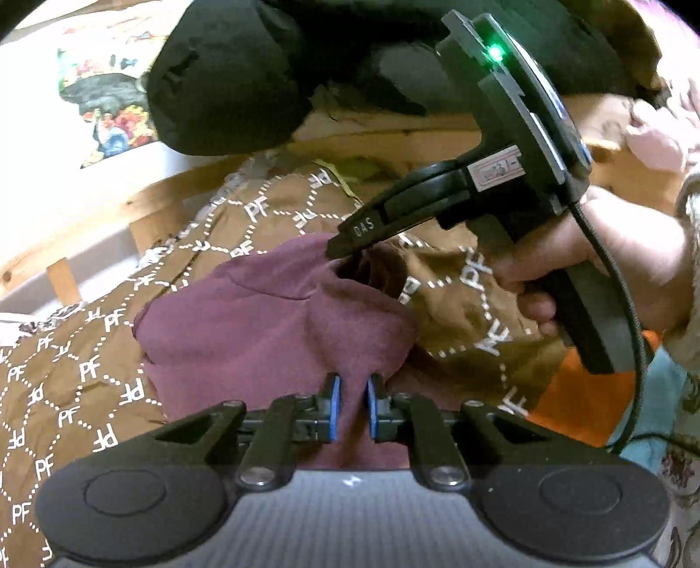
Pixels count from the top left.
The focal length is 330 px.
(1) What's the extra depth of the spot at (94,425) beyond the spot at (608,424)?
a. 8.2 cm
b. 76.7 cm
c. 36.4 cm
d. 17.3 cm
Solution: a
